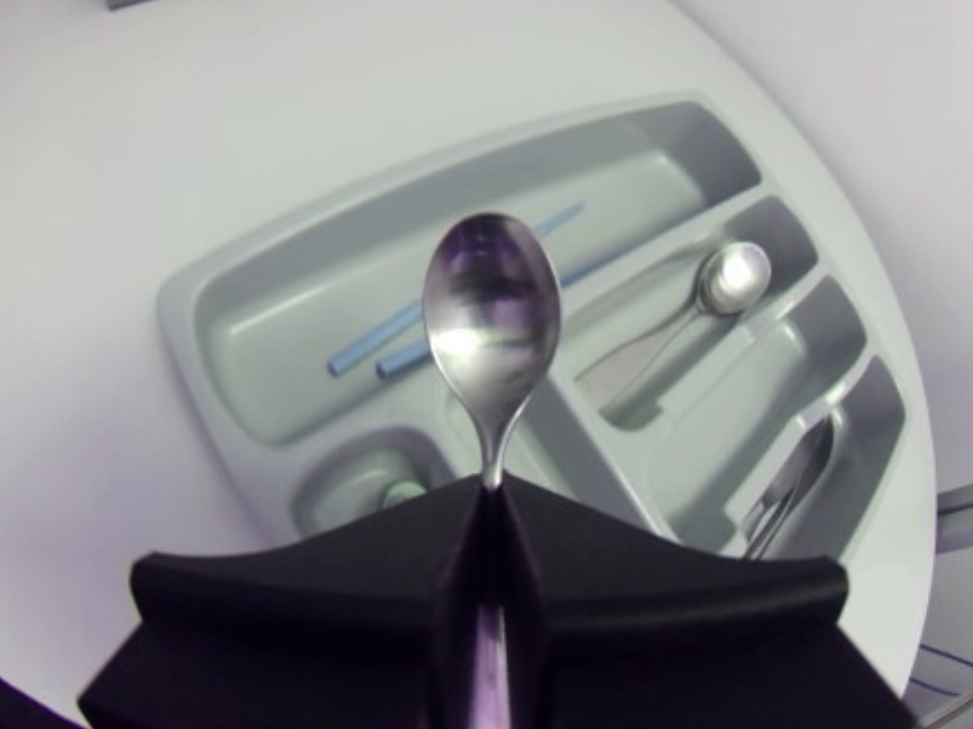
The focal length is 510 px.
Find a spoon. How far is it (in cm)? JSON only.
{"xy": [489, 332], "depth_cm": 10.1}
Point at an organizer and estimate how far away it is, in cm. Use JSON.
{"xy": [263, 312], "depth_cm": 20.3}
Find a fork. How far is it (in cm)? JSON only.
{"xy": [791, 472], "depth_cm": 27.6}
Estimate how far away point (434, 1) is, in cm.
34.2
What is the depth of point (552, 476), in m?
0.21
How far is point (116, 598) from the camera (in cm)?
14.0
